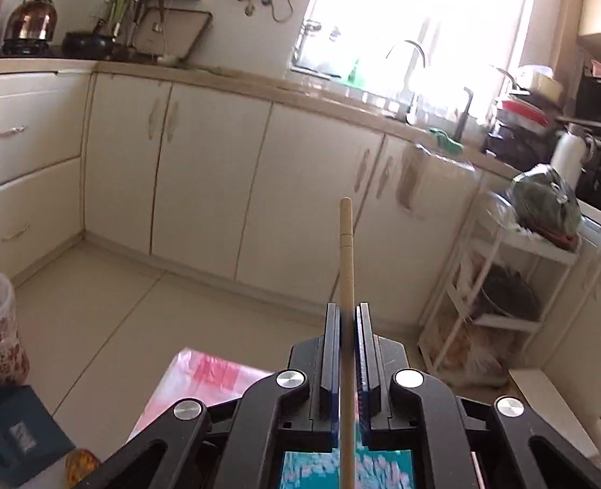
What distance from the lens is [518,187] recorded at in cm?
82.6

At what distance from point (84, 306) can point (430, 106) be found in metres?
1.740

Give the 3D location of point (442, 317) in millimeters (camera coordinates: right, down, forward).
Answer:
(498, 265, 1074)

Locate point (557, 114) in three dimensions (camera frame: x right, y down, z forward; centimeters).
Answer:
(117.3, -59.9, 109.7)

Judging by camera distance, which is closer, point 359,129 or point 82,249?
point 359,129

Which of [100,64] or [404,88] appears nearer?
[100,64]

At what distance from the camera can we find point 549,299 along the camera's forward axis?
915mm

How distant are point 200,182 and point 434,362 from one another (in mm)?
1038

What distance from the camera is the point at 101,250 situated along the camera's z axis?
50.79 inches

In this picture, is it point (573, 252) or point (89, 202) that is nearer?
point (573, 252)

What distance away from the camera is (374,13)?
1.307 metres

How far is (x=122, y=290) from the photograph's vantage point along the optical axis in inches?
44.39

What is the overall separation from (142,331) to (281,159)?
0.739 meters

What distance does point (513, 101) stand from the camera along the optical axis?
3.593 ft

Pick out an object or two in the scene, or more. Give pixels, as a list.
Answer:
- single chopstick [347, 289]

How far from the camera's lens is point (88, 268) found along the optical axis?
116.1 cm

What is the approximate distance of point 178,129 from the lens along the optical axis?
1043 millimetres

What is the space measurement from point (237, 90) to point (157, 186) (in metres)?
0.458
